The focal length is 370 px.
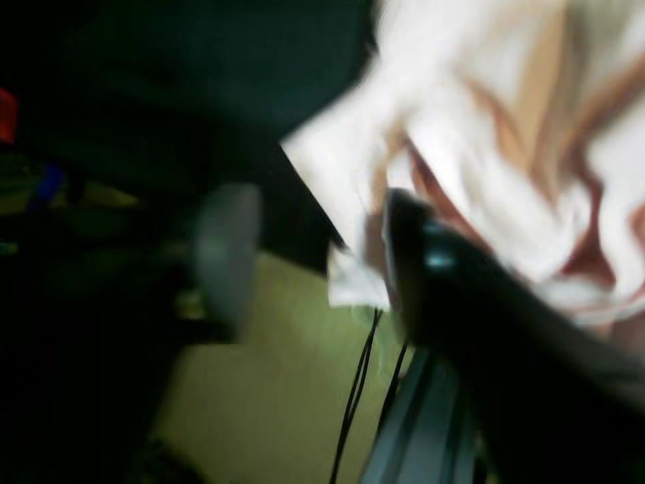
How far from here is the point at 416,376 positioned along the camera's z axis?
0.273m

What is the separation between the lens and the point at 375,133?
0.710ft

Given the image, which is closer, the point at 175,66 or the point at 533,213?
the point at 533,213

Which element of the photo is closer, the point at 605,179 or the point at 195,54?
the point at 605,179

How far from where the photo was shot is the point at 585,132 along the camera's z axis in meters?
0.170

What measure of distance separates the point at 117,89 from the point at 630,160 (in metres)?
0.343

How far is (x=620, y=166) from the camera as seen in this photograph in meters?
0.164

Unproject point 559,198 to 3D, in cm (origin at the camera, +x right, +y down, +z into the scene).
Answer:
(11.7, -2.1, 18.4)

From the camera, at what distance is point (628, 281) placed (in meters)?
0.179

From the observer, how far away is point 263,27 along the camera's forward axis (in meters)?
0.233

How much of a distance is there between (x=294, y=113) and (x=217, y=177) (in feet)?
0.267

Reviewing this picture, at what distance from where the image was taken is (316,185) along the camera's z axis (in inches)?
9.15

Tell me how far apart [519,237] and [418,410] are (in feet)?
0.457

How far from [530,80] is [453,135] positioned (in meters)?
0.040

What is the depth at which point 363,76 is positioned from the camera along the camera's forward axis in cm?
21.3

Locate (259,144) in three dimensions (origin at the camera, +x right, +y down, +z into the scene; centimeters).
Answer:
(-4.4, -6.8, 25.5)

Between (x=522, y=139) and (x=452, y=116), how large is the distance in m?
0.036

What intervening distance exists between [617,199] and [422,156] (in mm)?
92

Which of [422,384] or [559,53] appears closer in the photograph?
[559,53]

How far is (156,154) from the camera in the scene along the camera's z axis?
0.299 m

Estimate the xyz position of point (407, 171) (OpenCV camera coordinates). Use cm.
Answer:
(4.8, -4.0, 21.0)
